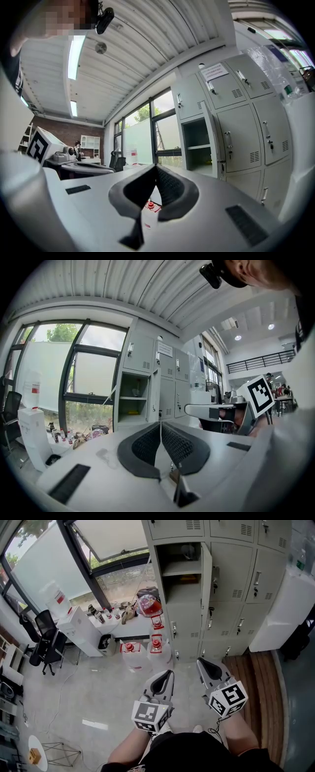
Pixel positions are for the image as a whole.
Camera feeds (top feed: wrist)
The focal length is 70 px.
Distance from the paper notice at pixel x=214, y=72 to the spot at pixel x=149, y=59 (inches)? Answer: That's roughly 55.5 inches.
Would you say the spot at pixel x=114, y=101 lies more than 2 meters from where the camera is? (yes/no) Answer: yes
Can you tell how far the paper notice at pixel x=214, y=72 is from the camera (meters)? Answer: Its depth is about 0.466 meters.
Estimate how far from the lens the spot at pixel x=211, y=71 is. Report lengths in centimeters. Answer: Roughly 48.1 centimeters.
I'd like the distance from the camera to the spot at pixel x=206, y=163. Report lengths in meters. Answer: Estimated at 0.645 meters.
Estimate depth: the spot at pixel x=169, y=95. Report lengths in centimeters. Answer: 173.3 centimeters.
